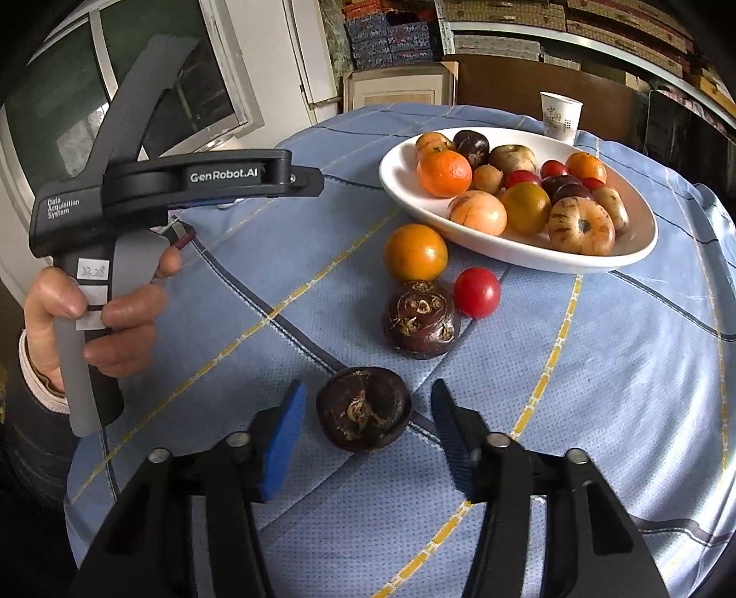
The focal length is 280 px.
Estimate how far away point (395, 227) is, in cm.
22.1
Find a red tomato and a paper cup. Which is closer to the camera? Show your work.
Red tomato: at (477, 292), depth ≈ 14.0 cm
Paper cup: at (560, 115), depth ≈ 27.6 cm
Comparison: 14.0 < 27.6
Answer: red tomato
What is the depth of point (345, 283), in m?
0.191
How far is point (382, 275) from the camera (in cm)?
19.0
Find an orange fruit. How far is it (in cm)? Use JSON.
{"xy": [415, 252], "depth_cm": 15.3}
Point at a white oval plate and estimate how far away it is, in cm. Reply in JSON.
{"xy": [506, 251], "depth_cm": 14.1}
